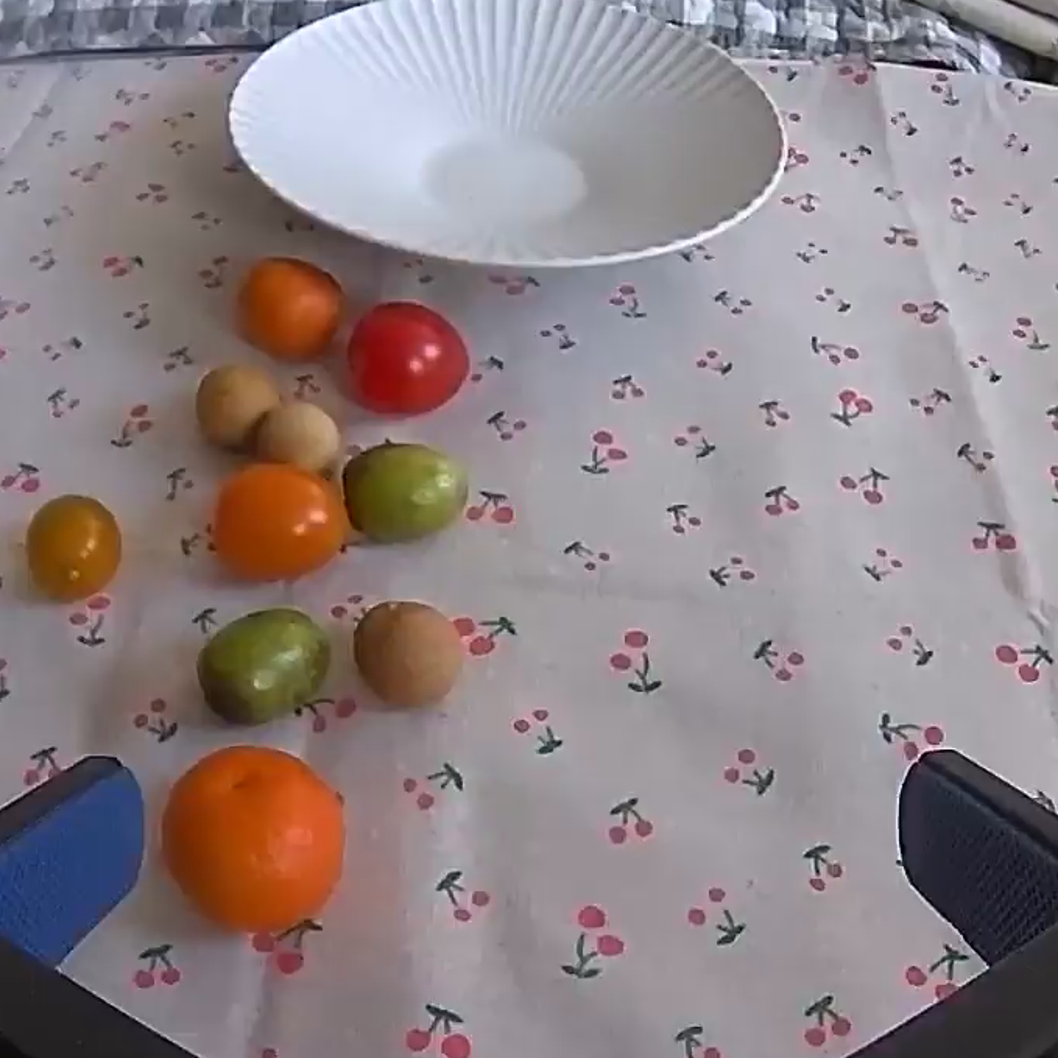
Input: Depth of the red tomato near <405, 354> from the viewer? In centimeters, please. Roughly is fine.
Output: about 36 cm
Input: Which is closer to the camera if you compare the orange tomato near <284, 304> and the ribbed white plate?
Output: the orange tomato
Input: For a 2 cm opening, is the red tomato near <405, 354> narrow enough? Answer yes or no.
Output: no
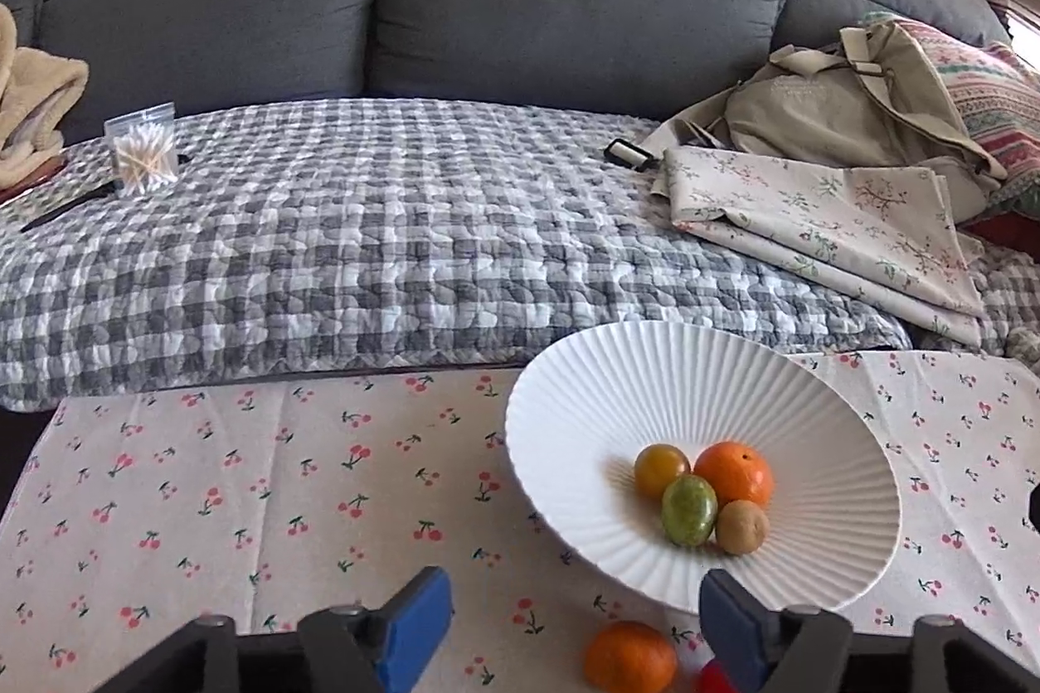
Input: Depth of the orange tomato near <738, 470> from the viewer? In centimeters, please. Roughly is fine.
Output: about 31 cm
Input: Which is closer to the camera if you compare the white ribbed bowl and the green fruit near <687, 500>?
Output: the green fruit
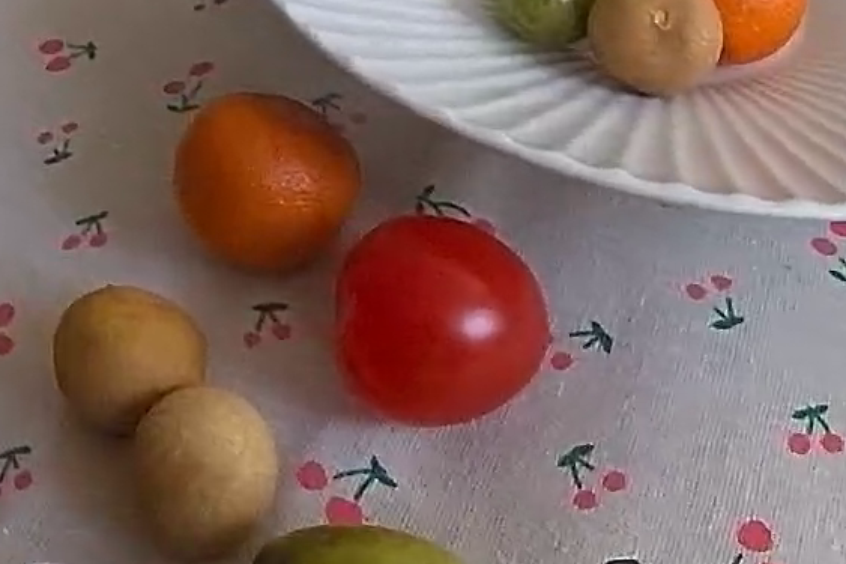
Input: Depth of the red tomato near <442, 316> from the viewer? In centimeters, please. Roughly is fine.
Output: about 19 cm
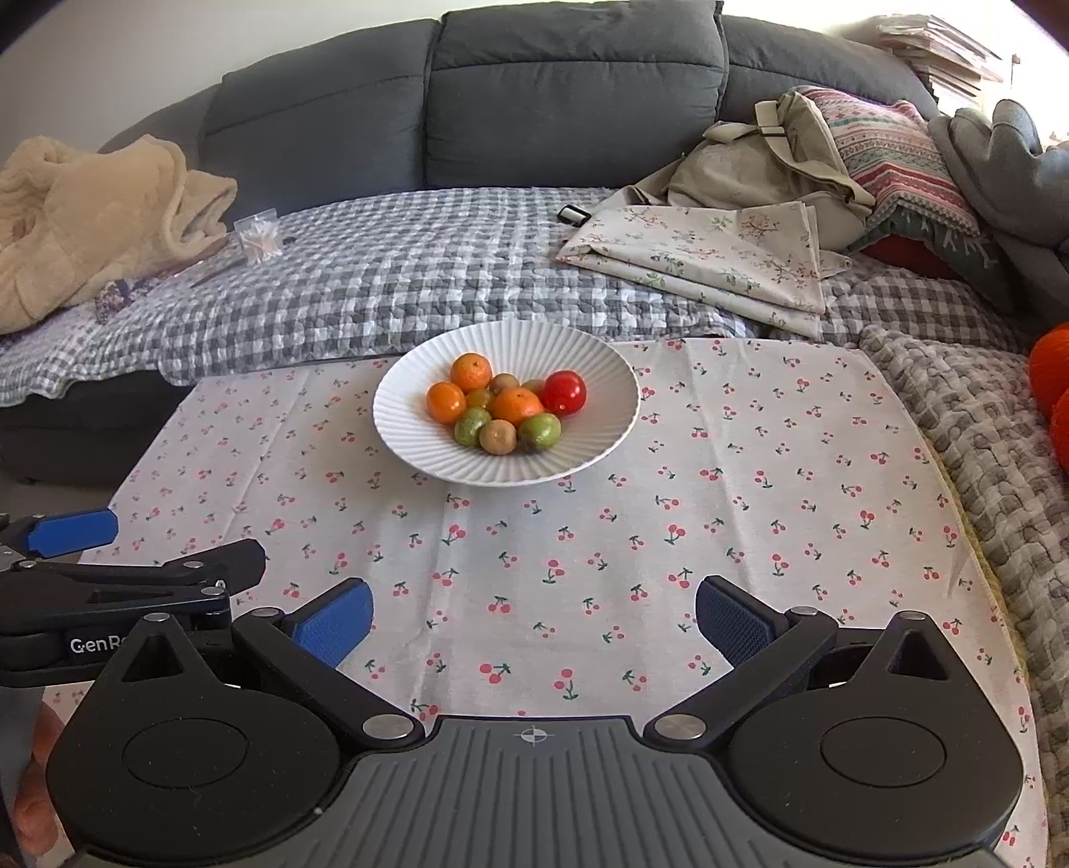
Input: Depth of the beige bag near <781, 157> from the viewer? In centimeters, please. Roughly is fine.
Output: about 58 cm
